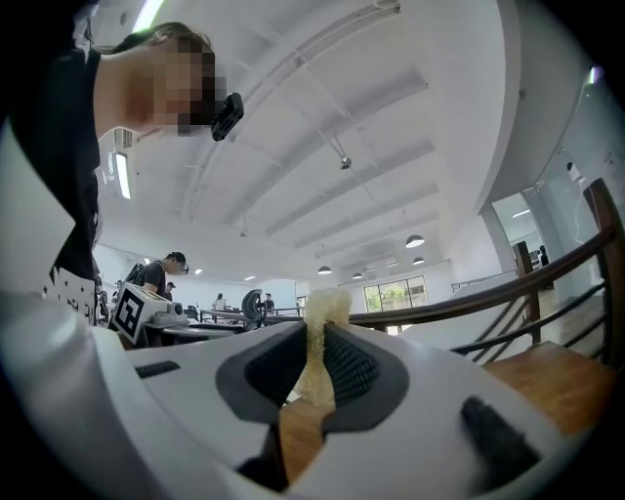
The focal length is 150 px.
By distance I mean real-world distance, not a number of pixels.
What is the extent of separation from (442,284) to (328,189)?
6.302 m

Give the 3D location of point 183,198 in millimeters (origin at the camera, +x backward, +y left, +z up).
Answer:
(-2934, 3425, 1316)

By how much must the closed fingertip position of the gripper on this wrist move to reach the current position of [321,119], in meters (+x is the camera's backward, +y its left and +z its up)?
(-1.891, -0.103, 2.229)

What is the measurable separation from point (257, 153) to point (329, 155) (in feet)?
4.772

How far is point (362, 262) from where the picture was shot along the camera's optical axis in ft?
21.976

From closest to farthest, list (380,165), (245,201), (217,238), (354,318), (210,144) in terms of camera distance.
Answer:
(354,318) → (210,144) → (380,165) → (245,201) → (217,238)

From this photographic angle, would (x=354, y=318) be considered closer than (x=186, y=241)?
Yes

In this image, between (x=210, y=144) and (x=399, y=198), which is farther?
(x=399, y=198)

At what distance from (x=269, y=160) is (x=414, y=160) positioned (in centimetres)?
324.4

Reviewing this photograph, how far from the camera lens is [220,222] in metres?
4.358

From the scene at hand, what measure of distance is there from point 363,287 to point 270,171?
610.5 cm

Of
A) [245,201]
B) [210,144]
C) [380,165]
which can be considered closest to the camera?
[210,144]

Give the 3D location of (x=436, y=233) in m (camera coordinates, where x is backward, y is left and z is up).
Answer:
(-5.320, -5.163, 0.681)

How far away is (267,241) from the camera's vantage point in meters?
5.746

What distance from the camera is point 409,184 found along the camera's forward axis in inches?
138.45

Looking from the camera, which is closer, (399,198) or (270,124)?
(270,124)

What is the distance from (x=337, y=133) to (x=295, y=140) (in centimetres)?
77.1

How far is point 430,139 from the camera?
224.6cm

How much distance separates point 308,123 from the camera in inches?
80.68

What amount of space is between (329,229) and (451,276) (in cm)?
575.7

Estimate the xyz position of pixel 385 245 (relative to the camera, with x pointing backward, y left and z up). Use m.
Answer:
(-6.231, -3.086, 0.182)

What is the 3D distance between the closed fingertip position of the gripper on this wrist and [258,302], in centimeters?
96.3

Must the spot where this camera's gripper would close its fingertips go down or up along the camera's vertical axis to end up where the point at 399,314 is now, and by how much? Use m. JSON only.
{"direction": "down", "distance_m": 0.260}

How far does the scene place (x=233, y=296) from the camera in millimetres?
5074

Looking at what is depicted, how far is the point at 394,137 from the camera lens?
7.630 feet

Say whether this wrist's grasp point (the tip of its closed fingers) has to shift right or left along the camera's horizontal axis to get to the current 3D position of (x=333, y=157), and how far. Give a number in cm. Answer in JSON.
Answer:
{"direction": "right", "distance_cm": 37.7}

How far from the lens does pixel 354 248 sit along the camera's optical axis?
652.2cm
